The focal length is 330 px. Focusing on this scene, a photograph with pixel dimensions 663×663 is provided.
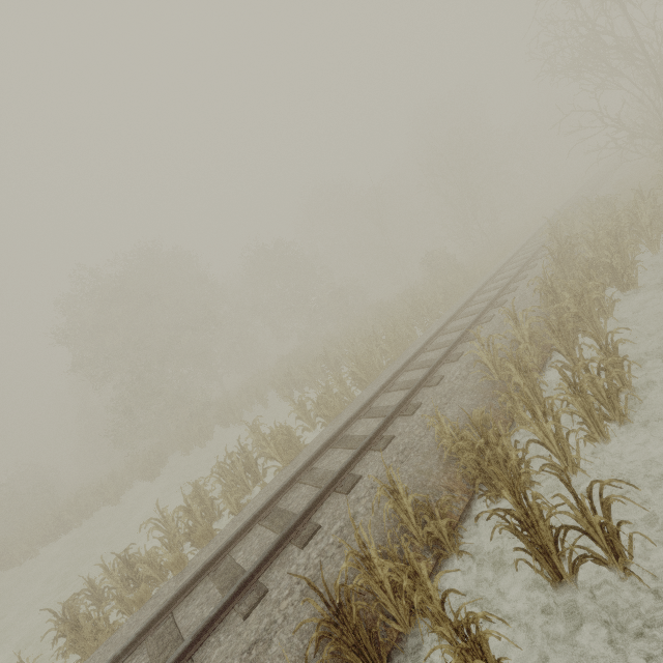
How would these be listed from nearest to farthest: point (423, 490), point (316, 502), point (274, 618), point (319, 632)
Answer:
point (319, 632) → point (274, 618) → point (423, 490) → point (316, 502)

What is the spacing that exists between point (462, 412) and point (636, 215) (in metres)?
8.83

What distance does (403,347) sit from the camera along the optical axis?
14.8 metres

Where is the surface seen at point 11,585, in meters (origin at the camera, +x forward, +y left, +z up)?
(18.08, 17.43, -13.87)

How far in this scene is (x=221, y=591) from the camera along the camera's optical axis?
18.8ft

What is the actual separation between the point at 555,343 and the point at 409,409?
3450 millimetres

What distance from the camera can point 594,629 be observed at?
139 inches

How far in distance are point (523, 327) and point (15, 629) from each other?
20.2 meters

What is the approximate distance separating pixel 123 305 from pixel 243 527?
21.0 meters

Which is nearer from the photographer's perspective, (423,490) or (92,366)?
(423,490)

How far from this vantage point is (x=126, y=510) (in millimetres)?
18469

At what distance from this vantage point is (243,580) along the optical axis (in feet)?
17.7

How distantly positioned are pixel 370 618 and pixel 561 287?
29.7ft

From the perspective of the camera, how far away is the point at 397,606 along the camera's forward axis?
4.18m

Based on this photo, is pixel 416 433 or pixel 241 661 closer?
pixel 241 661

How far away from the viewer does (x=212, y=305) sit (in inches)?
1260

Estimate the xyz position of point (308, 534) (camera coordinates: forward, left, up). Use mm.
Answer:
(5844, 411, -3570)

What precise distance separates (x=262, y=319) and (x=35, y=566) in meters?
22.0

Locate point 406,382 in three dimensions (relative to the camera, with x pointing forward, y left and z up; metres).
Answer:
(9.75, -2.21, -1.51)

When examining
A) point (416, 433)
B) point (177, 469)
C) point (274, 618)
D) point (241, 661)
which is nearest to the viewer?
point (241, 661)

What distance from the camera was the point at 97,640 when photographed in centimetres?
709

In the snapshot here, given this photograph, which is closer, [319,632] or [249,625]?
[319,632]

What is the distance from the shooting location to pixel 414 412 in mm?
7871
